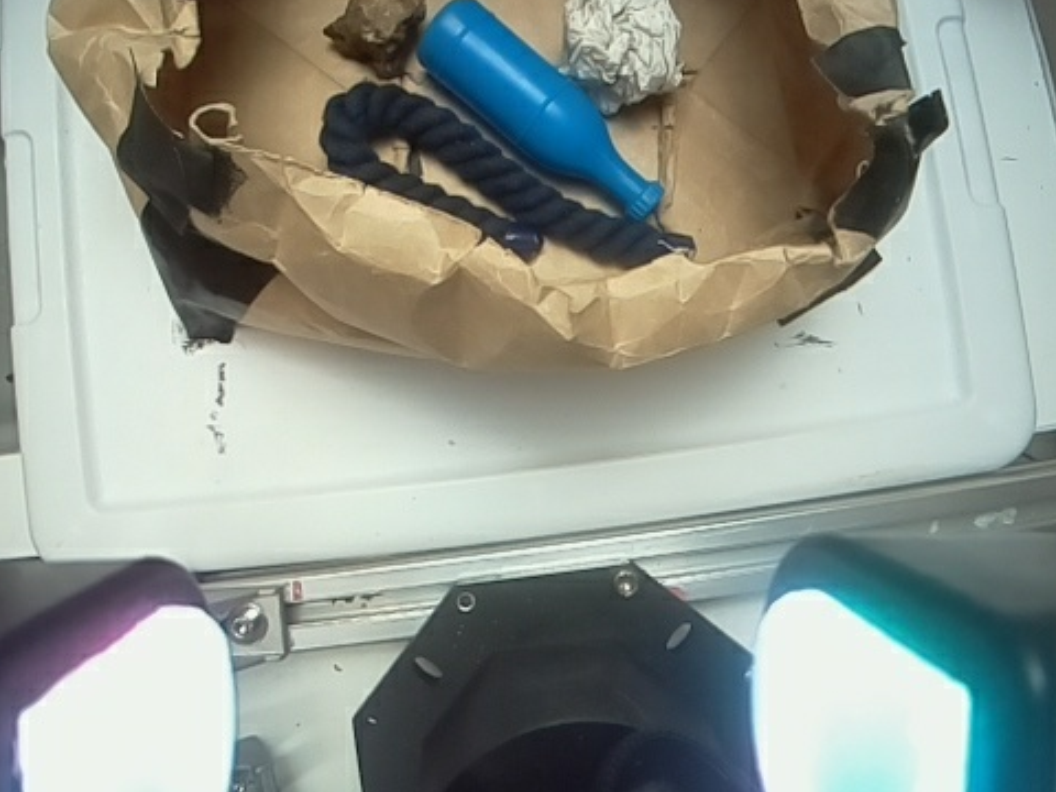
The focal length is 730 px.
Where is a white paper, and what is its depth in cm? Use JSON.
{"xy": [623, 23], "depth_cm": 27.0}
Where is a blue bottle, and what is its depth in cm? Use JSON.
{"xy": [537, 102], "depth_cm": 27.7}
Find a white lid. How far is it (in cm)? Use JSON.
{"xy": [526, 425], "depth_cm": 29.3}
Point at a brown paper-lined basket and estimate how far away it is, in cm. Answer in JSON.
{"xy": [460, 282], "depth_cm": 18.6}
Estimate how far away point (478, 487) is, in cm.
29.2
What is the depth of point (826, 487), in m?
0.29
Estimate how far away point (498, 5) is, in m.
0.30
